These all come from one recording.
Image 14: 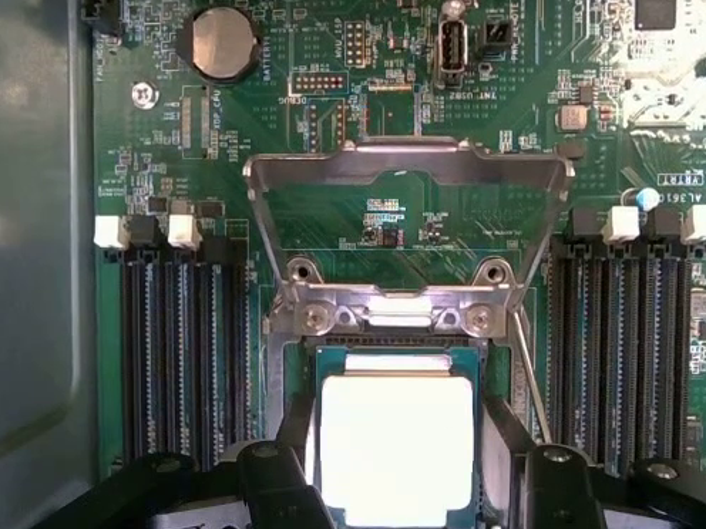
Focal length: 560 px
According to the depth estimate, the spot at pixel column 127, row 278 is 162 millimetres from the camera.
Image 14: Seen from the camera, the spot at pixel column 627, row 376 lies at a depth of 157 millimetres.
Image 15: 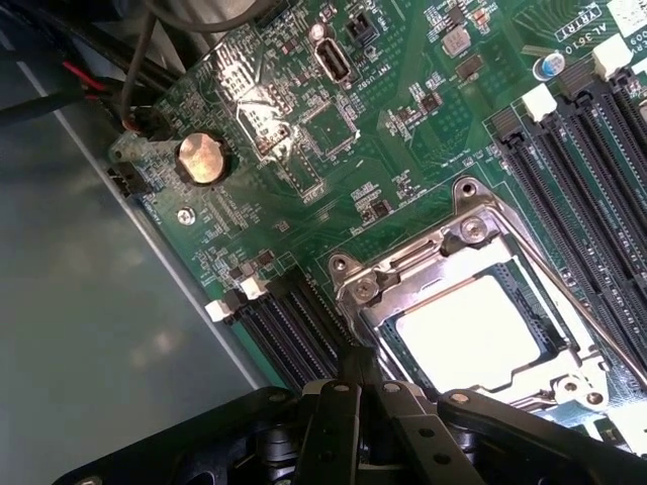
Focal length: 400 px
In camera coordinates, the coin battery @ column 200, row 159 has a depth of 157 millimetres.
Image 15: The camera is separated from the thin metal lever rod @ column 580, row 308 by 129 millimetres.
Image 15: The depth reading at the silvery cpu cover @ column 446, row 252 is 143 millimetres.
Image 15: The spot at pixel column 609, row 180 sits 126 millimetres from the camera.
